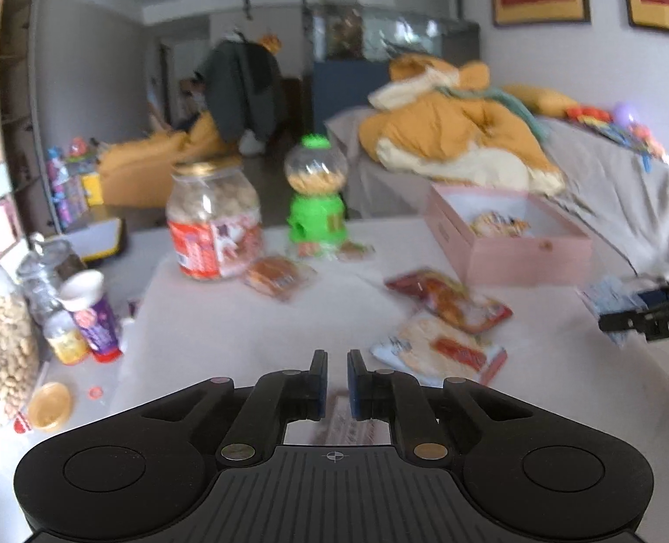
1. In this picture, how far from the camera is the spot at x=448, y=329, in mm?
280
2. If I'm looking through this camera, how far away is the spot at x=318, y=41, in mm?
1350
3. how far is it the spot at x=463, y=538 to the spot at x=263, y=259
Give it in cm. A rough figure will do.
37
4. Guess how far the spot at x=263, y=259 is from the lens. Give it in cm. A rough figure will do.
39
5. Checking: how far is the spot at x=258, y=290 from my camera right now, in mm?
359
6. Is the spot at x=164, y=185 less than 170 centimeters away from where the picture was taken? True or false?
true
